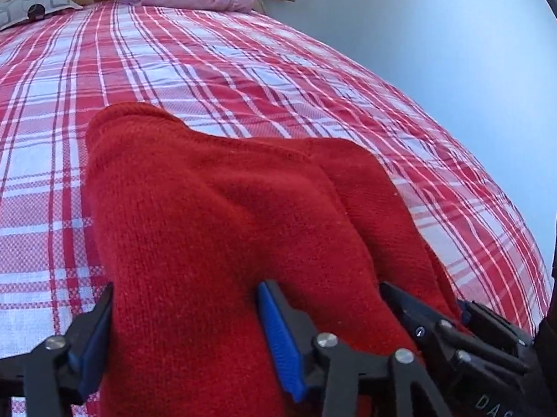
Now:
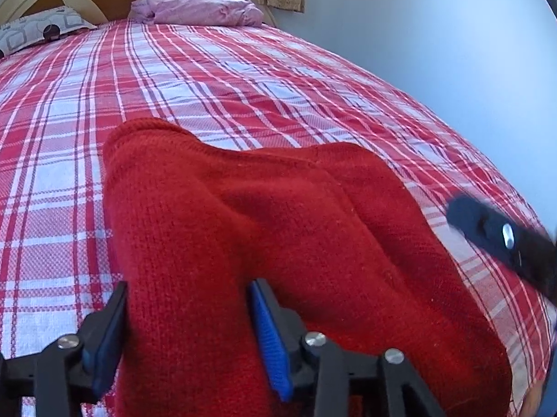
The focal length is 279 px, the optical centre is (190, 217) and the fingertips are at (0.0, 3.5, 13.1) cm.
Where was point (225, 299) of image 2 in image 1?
[222, 301]
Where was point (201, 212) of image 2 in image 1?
[193, 209]
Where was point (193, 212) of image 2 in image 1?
[185, 210]
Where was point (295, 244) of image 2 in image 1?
[295, 242]
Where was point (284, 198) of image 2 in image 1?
[283, 191]
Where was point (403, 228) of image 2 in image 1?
[394, 229]
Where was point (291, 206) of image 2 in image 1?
[291, 200]
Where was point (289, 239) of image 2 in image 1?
[289, 236]
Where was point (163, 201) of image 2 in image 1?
[154, 197]
